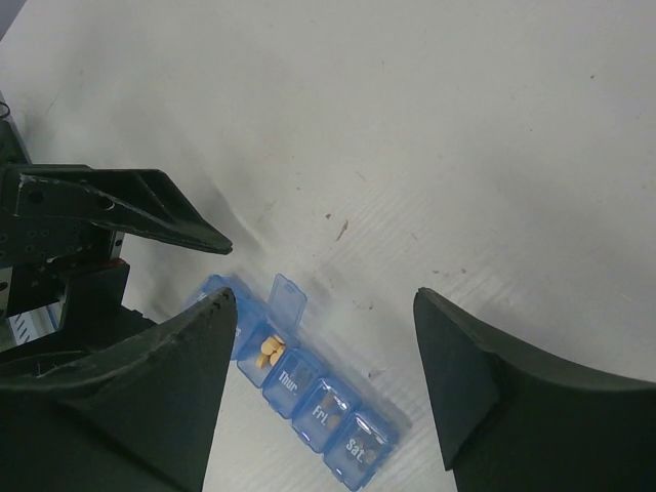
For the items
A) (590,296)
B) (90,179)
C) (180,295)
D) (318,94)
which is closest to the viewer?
(590,296)

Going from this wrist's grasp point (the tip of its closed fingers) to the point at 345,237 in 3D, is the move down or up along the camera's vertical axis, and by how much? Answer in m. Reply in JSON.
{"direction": "up", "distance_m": 0.026}

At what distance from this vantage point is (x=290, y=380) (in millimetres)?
253

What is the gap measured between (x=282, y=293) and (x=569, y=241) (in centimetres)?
17.4

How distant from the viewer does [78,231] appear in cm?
25.0

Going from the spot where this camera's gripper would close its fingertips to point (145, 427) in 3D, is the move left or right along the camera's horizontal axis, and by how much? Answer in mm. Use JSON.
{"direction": "left", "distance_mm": 34}

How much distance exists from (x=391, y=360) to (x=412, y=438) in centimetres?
4.6

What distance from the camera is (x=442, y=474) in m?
0.23

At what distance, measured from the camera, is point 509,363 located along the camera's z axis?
0.08 m

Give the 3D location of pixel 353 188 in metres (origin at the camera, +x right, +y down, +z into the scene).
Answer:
(0.017, -0.043, 0.282)

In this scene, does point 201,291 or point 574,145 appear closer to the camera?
point 574,145

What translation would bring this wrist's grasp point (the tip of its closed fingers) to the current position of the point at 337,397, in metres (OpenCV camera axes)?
(0.006, 0.072, 0.090)

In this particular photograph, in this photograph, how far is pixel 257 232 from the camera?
312 millimetres

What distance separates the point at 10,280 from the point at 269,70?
24.1 centimetres

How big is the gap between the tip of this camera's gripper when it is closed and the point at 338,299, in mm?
124

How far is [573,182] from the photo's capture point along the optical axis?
0.22 metres

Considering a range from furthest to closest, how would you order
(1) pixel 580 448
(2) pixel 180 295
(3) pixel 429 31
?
(2) pixel 180 295 > (3) pixel 429 31 > (1) pixel 580 448

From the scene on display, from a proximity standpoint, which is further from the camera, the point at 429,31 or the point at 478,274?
the point at 429,31

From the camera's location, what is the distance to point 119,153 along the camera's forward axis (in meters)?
0.41

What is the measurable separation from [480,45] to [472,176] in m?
0.09

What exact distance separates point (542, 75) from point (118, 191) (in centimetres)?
27.1

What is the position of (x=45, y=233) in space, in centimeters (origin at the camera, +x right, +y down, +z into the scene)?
(-16.7, -0.9, 23.1)

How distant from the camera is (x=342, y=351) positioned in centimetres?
26.5

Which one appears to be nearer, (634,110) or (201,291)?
(634,110)

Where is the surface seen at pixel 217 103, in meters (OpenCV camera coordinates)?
(-0.100, -0.131, 0.357)

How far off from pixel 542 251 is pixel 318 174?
0.519 feet

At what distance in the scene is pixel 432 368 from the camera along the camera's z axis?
0.13 metres
